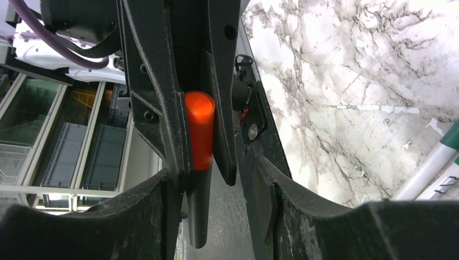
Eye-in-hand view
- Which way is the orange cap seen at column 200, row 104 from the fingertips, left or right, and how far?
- 0.008 metres left.
